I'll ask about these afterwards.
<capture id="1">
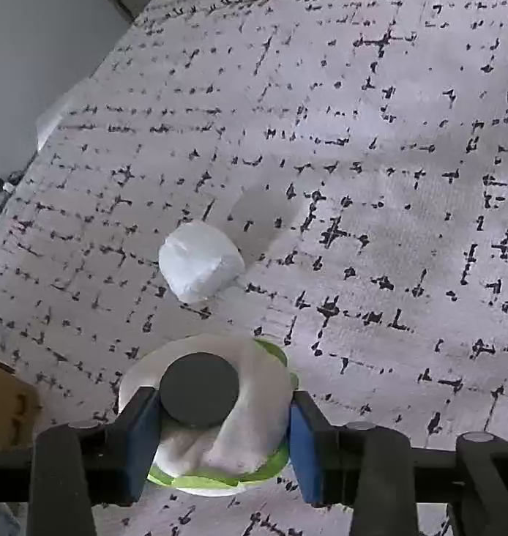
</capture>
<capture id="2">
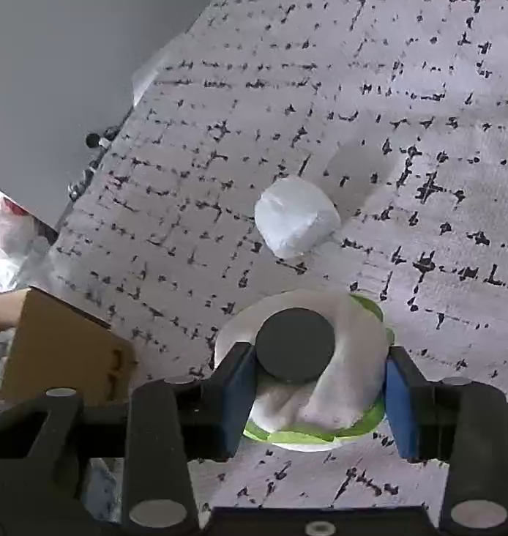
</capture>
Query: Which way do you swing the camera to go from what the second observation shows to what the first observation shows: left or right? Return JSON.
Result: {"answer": "right"}
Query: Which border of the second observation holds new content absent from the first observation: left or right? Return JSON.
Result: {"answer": "left"}
